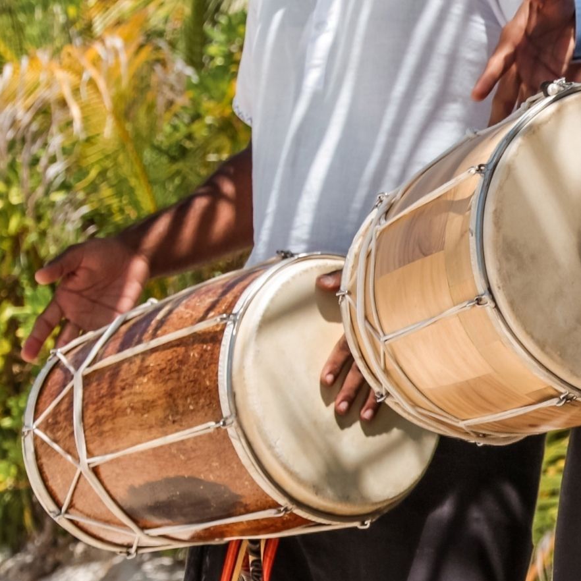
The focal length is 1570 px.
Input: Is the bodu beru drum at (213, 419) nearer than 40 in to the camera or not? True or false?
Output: false
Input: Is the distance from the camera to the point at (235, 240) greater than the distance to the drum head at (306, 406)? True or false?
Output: true
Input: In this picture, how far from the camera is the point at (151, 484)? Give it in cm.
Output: I'd say 181.2 cm.
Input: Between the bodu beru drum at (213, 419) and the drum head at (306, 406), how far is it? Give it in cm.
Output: I'd say 10.5 cm.
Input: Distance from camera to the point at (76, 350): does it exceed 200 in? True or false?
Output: false
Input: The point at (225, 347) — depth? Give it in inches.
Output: Somewhere near 68.1 in.
